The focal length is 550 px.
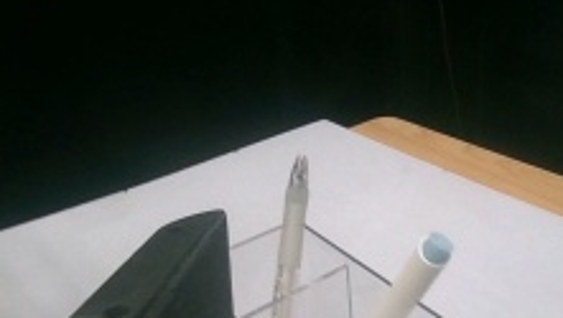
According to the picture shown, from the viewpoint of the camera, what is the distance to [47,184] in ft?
2.40

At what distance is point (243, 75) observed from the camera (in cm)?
93.7

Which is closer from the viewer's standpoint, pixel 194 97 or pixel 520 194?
pixel 520 194

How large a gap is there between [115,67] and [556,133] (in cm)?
141.0

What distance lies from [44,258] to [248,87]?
0.54 metres

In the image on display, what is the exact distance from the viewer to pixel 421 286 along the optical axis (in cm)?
20.2

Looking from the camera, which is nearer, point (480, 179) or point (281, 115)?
point (480, 179)

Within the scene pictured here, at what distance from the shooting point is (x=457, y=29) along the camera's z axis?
5.203ft

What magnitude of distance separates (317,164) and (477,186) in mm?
167

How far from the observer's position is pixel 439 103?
4.946ft

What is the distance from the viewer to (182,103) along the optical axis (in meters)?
0.85

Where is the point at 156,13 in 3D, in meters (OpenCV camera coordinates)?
(-0.166, -0.196, 0.806)

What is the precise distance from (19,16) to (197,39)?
9.56 inches

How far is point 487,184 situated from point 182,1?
0.52 meters

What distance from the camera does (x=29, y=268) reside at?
45.9cm

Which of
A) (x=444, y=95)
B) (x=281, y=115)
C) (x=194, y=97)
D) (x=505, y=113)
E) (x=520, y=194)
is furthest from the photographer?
(x=505, y=113)

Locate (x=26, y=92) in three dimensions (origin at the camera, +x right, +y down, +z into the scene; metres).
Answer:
(-0.297, -0.076, 0.706)

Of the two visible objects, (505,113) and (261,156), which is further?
(505,113)

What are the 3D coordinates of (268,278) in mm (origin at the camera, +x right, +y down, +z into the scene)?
(-6, 60, 277)

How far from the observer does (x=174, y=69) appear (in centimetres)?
83.8

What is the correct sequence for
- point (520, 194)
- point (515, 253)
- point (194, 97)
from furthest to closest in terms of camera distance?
1. point (194, 97)
2. point (520, 194)
3. point (515, 253)

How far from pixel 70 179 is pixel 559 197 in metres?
0.59

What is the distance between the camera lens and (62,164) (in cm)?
74.3
